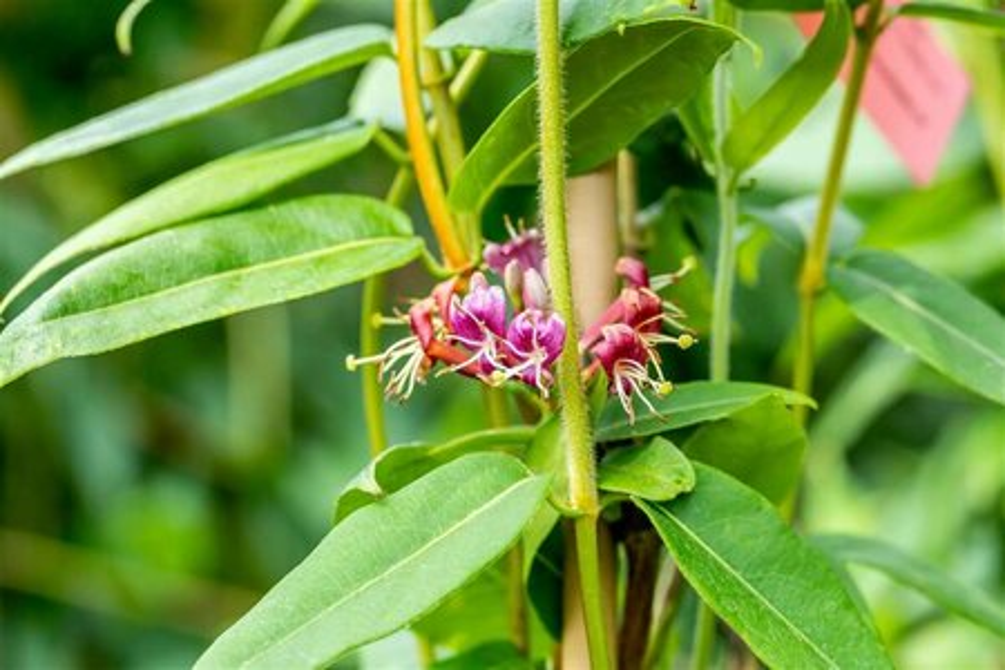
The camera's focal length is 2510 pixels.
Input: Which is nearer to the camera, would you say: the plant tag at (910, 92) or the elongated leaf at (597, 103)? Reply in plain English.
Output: The elongated leaf, it seems.
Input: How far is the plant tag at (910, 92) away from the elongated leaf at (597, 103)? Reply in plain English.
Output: ~130 mm
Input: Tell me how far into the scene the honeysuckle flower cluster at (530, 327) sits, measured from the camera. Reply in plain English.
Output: 416 mm, roughly.
